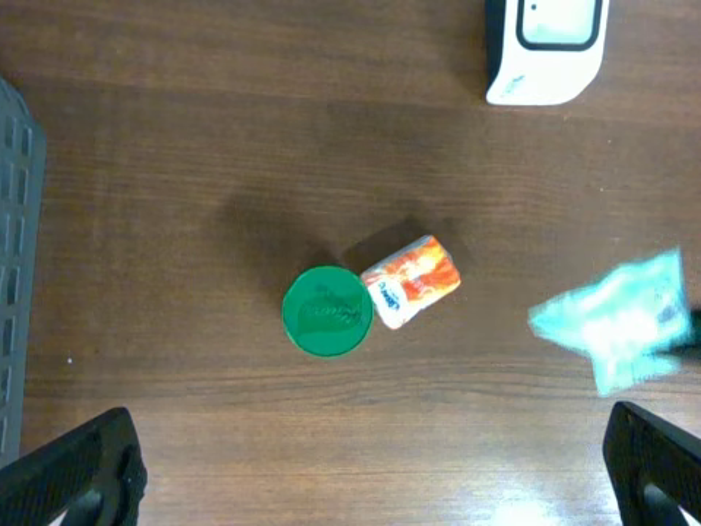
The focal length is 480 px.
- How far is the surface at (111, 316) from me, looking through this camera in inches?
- 16.0 inches.
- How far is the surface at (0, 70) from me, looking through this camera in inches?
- 16.0 inches.
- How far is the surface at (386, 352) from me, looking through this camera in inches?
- 16.8 inches.
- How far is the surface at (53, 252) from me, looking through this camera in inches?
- 15.9 inches.
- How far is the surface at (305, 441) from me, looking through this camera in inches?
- 16.5 inches.
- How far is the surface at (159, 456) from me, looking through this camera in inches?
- 16.0 inches.
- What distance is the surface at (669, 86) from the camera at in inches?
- 18.3 inches.
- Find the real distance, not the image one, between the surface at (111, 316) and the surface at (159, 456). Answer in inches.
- 4.9 inches.
